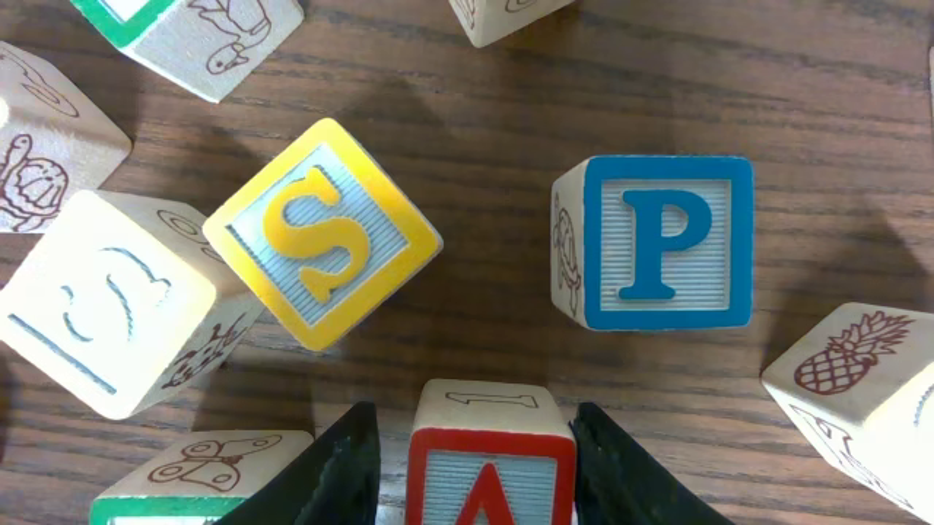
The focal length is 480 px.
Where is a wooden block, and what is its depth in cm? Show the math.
Pixel: (132, 311)
Edges: (45, 235), (218, 364)
Size in pixels = sqrt((218 - 45)^2 + (364 - 235)^2) = 216 px
Physical size: about 3.9 cm
Distance = focal length * physical size / size in pixels = 480 * 3.9 / 216 = 8.7 cm
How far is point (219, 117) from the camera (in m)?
0.108
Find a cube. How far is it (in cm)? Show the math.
Pixel: (491, 451)
Edges: (410, 451), (575, 459)
Size in pixels = sqrt((575 - 410)^2 + (459 - 451)^2) = 165 px
Physical size: about 2.8 cm
Distance = focal length * physical size / size in pixels = 480 * 2.8 / 165 = 8.1 cm
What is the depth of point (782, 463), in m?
0.114
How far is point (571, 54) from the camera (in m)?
0.109
